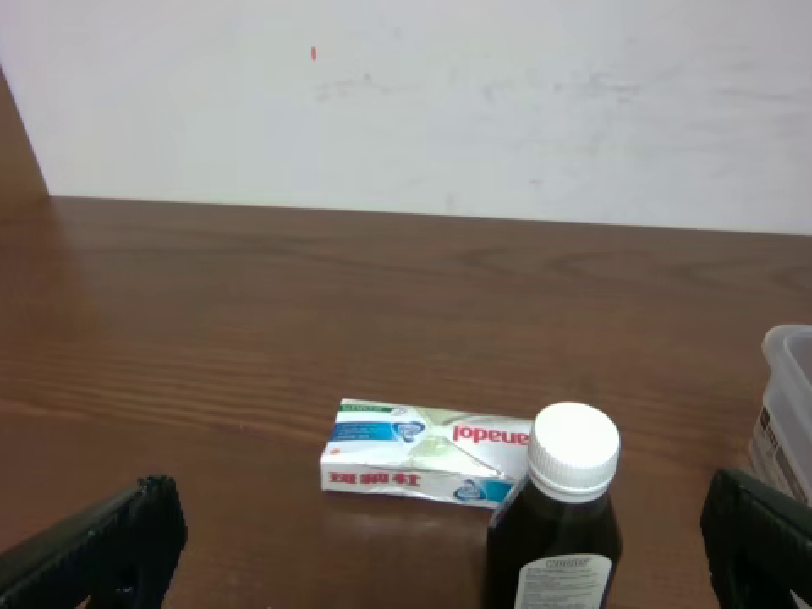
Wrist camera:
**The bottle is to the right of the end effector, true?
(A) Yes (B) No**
(A) Yes

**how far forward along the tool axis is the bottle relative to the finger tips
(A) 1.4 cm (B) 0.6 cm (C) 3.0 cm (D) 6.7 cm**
(D) 6.7 cm

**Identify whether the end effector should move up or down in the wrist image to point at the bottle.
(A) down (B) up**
(A) down

